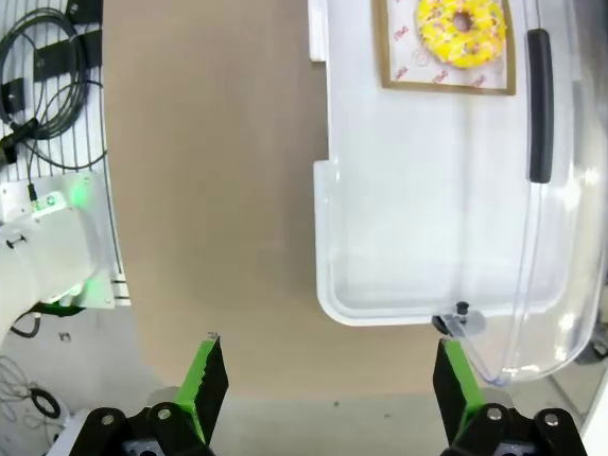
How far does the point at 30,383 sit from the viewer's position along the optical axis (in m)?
1.663

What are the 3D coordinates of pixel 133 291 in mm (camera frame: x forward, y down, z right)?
(454, 80, -220)

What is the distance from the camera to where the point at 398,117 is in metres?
0.379

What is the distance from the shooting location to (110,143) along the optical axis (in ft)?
1.332

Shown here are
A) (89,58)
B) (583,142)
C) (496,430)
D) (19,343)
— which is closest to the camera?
(496,430)

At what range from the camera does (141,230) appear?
0.432 metres

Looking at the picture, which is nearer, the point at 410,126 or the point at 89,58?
the point at 410,126

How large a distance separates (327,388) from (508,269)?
28.2cm

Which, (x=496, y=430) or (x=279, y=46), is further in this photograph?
(x=279, y=46)

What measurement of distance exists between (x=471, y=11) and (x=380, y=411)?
159.2 centimetres

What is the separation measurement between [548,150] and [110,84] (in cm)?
43.6

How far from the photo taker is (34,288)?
0.434 metres

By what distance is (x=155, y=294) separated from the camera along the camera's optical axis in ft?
1.487

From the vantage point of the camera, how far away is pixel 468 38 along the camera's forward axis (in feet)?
1.067

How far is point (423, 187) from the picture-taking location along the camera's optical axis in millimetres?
398

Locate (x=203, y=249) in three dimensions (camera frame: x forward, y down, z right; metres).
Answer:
(0.435, 0.025, -0.117)

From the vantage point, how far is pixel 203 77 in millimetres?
384

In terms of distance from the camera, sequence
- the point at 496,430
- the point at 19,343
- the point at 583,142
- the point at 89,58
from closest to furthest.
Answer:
1. the point at 496,430
2. the point at 583,142
3. the point at 89,58
4. the point at 19,343

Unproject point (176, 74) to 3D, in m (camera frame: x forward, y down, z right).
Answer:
(0.383, -0.169, -0.140)

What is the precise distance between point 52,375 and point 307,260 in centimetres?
194.2

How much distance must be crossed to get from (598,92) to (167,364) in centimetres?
65.9

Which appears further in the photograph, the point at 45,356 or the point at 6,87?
the point at 45,356

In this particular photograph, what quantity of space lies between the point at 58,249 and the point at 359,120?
0.467 meters
